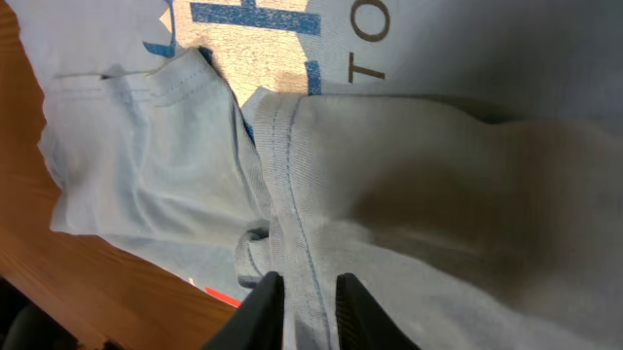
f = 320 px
Q: Distance from the spot at pixel (154, 333) to the spot at pixel (504, 122)? Report lengths in millimetres. Just the number.
A: 345
Q: the spot at pixel (47, 143) further than 200 mm from cam
Reply YES or NO.
A: YES
Q: Which of the two, the spot at pixel (154, 333) or the spot at pixel (504, 122), is further from the camera?
A: spot at pixel (154, 333)
Q: Please tell me the depth of the spot at pixel (612, 155) as seen from the camera. Report lengths in millimetres. Just the number.
A: 81
Q: The spot at pixel (33, 277) closer than 700 mm to the lens? Reply YES or NO.
A: YES
